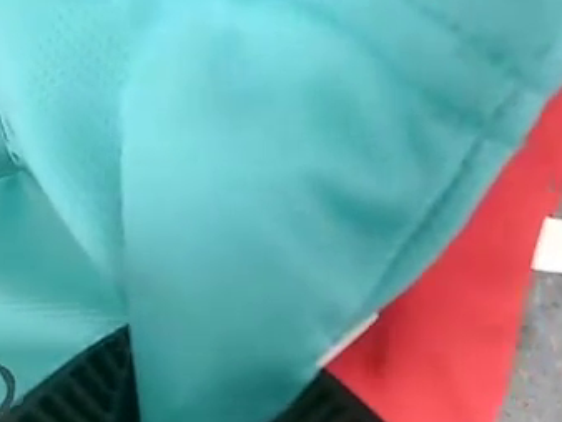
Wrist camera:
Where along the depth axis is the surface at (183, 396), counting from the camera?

12.0 centimetres

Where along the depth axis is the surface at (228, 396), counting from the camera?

12.0 centimetres

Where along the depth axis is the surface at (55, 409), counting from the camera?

10.1 centimetres

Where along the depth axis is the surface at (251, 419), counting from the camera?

11.8 centimetres

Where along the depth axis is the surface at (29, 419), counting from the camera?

9.8 centimetres

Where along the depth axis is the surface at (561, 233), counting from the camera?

24.2 centimetres

